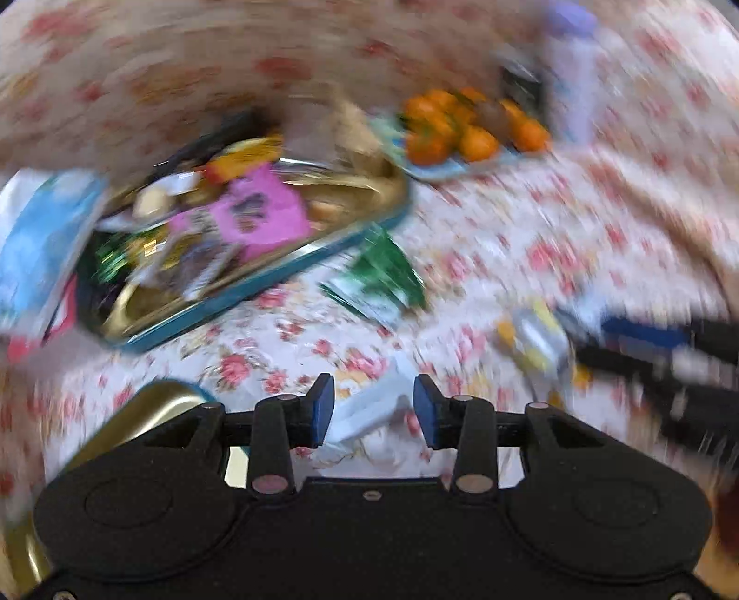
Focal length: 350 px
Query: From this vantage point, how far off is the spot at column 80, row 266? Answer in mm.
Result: 225 millimetres.
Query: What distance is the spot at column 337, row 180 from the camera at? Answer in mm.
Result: 276 millimetres.
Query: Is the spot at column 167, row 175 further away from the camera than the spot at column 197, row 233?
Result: Yes.
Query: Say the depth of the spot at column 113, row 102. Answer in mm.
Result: 215 millimetres.
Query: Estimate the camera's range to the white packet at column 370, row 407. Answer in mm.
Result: 216 millimetres.
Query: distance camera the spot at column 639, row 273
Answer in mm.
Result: 255 millimetres.
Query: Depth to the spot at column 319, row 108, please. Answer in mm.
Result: 321 millimetres.
